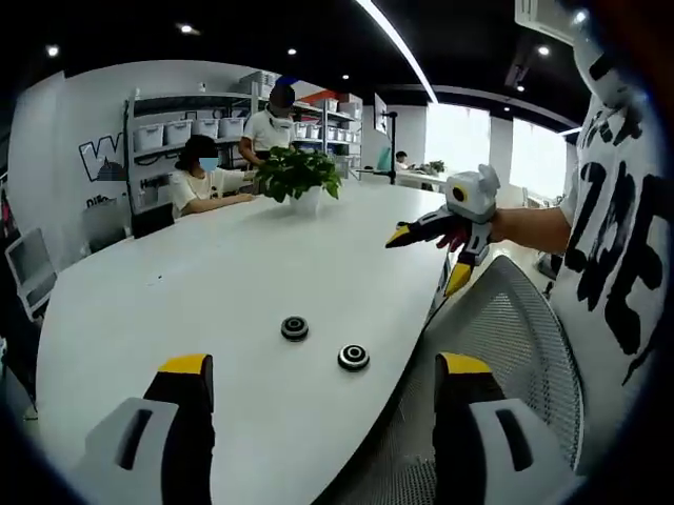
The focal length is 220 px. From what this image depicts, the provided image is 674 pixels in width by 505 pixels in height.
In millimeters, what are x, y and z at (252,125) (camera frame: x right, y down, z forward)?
(-692, -1103, 1554)

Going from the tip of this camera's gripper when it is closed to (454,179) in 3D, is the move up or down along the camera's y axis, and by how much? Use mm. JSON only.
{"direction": "up", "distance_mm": 170}

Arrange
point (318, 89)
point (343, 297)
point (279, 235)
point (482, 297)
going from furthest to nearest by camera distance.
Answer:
point (318, 89) > point (279, 235) > point (343, 297) > point (482, 297)

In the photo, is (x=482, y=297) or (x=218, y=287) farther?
(x=218, y=287)

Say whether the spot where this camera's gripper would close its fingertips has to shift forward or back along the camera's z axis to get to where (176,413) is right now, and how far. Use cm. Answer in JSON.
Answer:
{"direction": "back", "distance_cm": 6.7}

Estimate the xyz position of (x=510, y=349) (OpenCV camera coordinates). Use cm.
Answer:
(17.9, 9.5, 15.9)

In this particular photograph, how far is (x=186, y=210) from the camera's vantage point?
103.0 cm

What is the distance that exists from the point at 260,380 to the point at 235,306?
185mm

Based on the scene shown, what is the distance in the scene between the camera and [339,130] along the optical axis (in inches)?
150.19

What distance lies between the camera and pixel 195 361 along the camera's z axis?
0.277ft

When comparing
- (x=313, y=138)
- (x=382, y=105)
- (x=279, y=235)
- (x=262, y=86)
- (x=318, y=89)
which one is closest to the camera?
(x=279, y=235)

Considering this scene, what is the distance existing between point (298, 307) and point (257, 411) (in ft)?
0.724

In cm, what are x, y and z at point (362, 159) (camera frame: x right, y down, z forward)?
(72.7, -248.2, 528.8)

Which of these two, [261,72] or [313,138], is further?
[313,138]

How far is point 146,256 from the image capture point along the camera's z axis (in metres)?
0.602

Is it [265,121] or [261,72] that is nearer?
[265,121]

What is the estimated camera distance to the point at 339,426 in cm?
20.8

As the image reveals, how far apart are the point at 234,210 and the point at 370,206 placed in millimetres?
713

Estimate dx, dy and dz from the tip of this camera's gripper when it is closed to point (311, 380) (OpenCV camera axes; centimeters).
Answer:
(-3.5, 11.2, 15.5)

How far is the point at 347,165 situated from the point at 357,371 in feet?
14.417

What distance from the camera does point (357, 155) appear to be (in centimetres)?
462.1

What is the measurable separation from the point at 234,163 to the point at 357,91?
3.948m

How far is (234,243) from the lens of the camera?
68.8 centimetres

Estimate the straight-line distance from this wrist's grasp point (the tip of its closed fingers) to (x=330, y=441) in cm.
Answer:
17.0

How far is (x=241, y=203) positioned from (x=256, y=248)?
0.717 m

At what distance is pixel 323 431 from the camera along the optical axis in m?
0.201

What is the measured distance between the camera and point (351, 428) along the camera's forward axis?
0.672 ft
